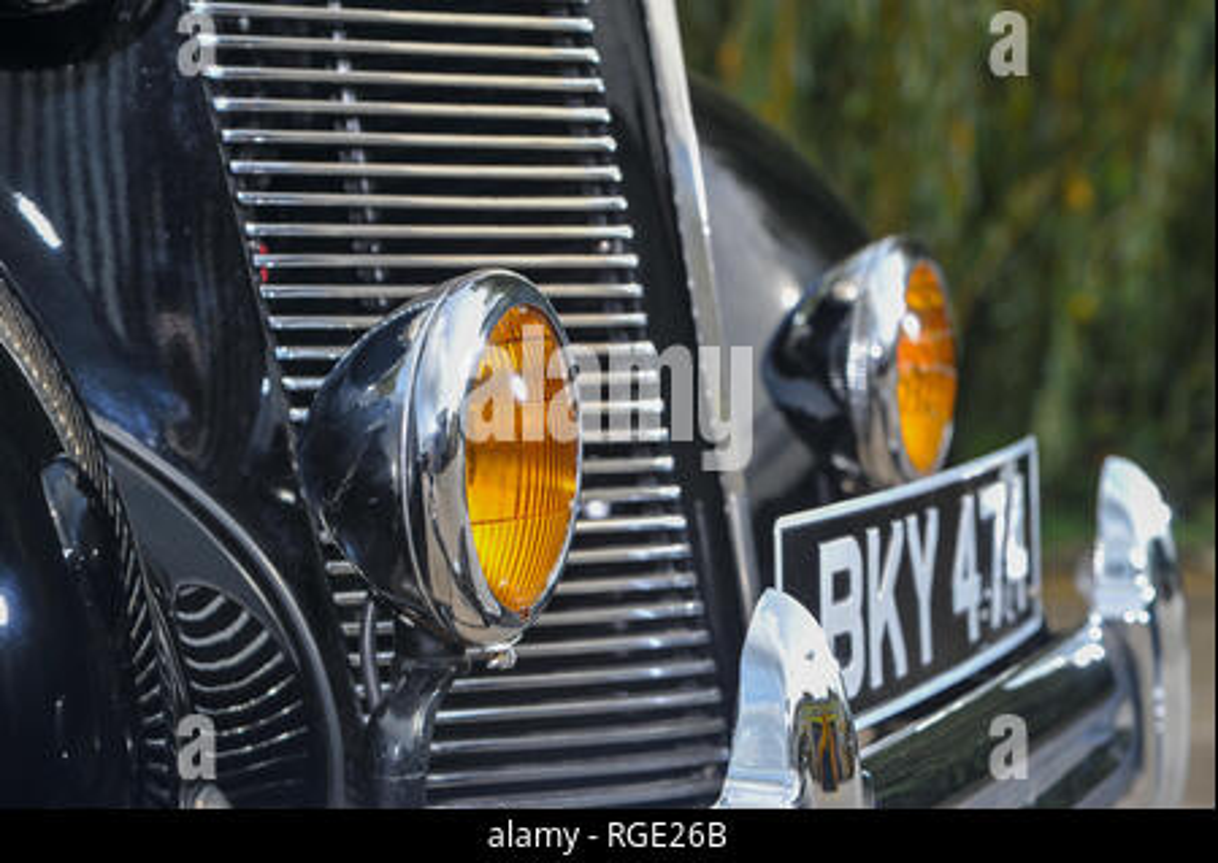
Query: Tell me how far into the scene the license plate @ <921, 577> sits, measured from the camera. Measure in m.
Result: 1.558 metres
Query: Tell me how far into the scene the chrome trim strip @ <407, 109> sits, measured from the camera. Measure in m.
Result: 1.423 metres
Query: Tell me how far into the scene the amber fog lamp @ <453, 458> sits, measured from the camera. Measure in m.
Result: 1.223 metres
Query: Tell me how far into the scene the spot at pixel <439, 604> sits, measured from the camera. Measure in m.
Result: 1.238 metres
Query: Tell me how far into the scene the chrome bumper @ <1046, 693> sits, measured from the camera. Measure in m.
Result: 1.625 metres
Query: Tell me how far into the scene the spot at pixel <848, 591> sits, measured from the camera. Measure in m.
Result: 1.473 metres
